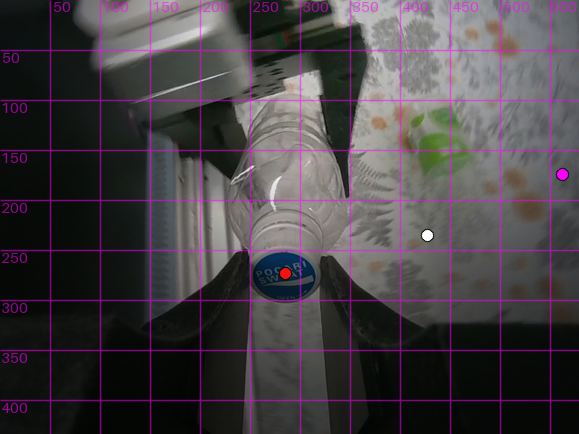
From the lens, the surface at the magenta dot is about 48 centimeters away.
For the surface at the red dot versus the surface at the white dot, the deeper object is the surface at the white dot.
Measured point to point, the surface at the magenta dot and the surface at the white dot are 21 centimeters apart.
